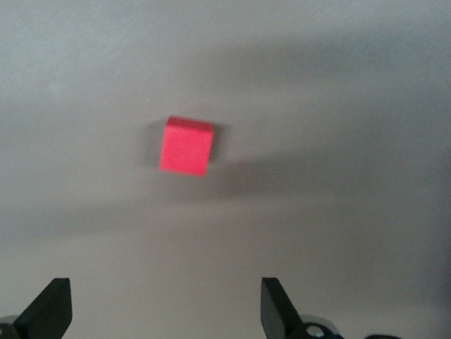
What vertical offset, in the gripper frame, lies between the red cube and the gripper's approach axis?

up: 7.9 cm

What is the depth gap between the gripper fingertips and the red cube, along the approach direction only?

about 8.4 cm

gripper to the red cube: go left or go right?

right

